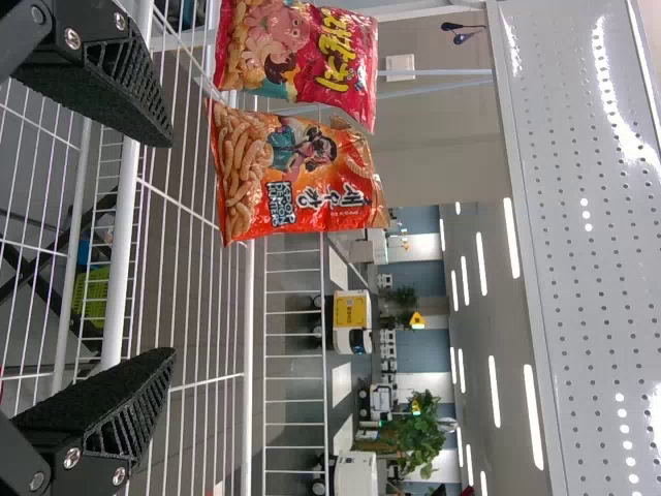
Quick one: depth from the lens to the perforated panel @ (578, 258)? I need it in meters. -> 0.479
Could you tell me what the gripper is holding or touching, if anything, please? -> The gripper isn't holding anything.
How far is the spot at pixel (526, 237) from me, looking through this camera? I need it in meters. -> 0.485
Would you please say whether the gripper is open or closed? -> It is open.
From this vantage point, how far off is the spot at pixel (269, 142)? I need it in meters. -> 0.457
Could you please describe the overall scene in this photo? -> The view is turned sideways and shows a white wire rack with a red snack bag and an orange snack bag, next to a white perforated panel. Behind it is a large indoor room with wheeled machines, green plants and rows of bright ceiling lights.
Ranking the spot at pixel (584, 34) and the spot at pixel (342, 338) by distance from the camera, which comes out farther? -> spot at pixel (342, 338)
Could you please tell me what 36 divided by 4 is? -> 36 divided by 4 is 9.
